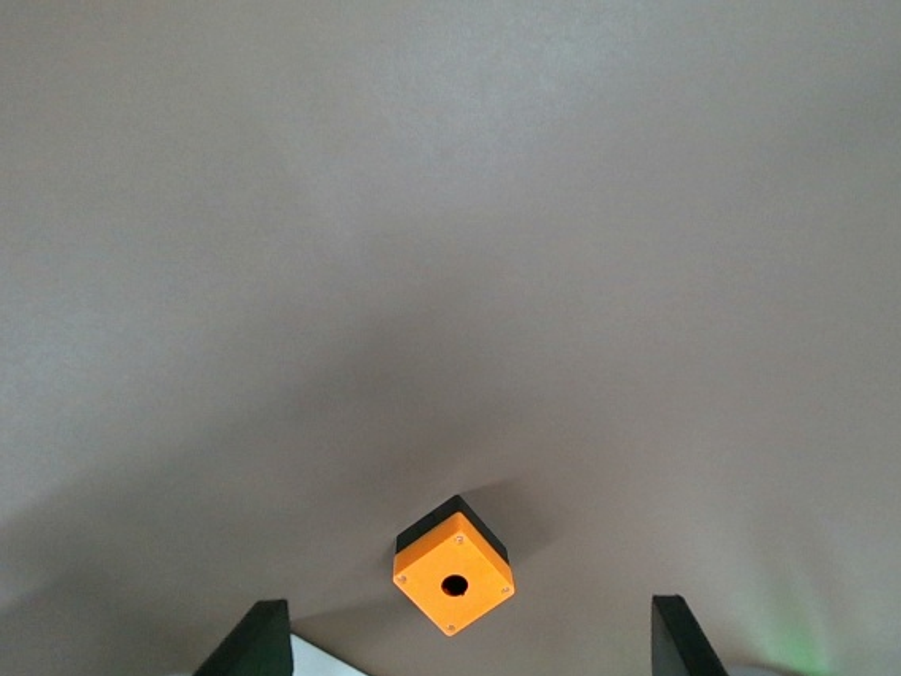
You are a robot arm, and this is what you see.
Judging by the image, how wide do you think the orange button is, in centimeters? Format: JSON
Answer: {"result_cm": 7.9}
